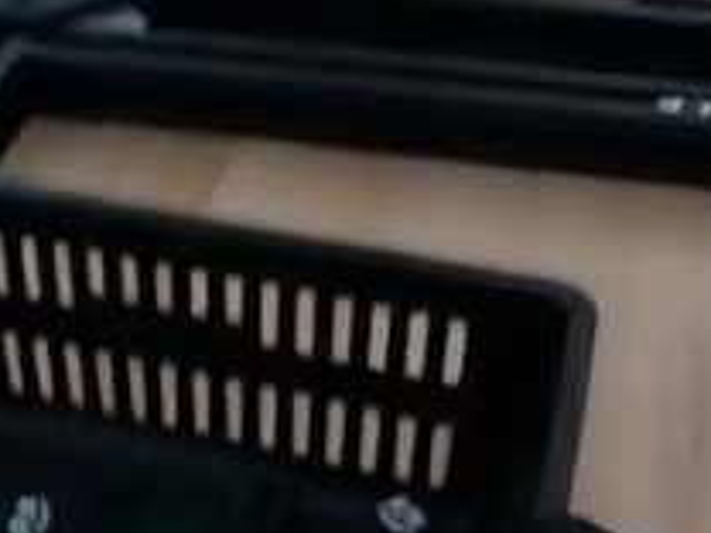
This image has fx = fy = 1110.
what is distance between point (237, 469) and point (179, 107)
Answer in inches.
Around 5.0 inches.
What depth would a depth sensor at the camera report for point (63, 5), in inches?
Around 12.7 inches.
Can you measure point (182, 425) to point (282, 285), in inches?
Around 1.6 inches.
